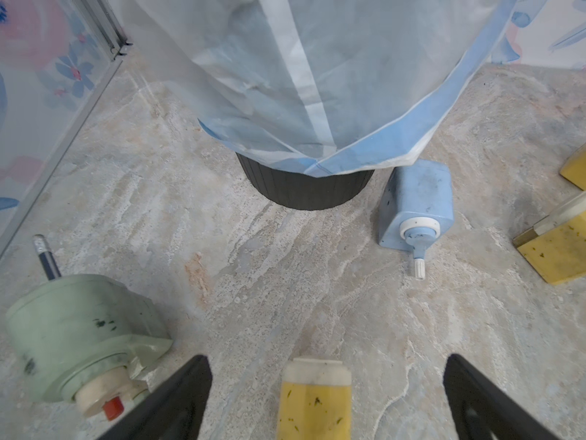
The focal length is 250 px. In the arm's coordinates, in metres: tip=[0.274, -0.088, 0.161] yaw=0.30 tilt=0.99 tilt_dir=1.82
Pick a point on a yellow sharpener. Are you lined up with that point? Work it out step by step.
Yellow sharpener: at (314, 400)
Going straight down, the gripper lands at: (321, 367)
Error right in the picture ≈ -0.004 m
Error up in the picture ≈ -0.016 m
Picture right, in the arm's axes = (cos(yaw), sin(yaw)) = (cos(0.30), sin(0.30)) = (0.955, 0.296)
Picture up, in the arm's axes = (-sin(yaw), cos(yaw)) = (-0.296, 0.955)
Move = error right * picture right + error up * picture up = -0.004 * (0.955, 0.296) + (-0.016) * (-0.296, 0.955) = (0.001, -0.016) m
Target = tip + move = (0.274, -0.088) + (0.001, -0.016) = (0.275, -0.104) m
Length of the move = sqrt(0.001^2 + (-0.016)^2) = 0.016 m
Lined up (within 0.02 m)? 0.016 < 0.02, so yes
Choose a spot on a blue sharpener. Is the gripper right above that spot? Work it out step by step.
Blue sharpener: at (420, 202)
Going straight down, the gripper lands at: (321, 367)
Error right in the picture ≈ 0.089 m
Error up in the picture ≈ 0.121 m
Picture right, in the arm's axes = (cos(yaw), sin(yaw)) = (cos(0.30), sin(0.30)) = (0.955, 0.296)
Picture up, in the arm's axes = (-sin(yaw), cos(yaw)) = (-0.296, 0.955)
Move = error right * picture right + error up * picture up = 0.089 * (0.955, 0.296) + 0.121 * (-0.296, 0.955) = (0.049, 0.142) m
Target = tip + move = (0.274, -0.088) + (0.049, 0.142) = (0.323, 0.054) m
Length of the move = sqrt(0.049^2 + 0.142^2) = 0.150 m
Lined up (within 0.02 m)? 0.150 >= 0.02, so no
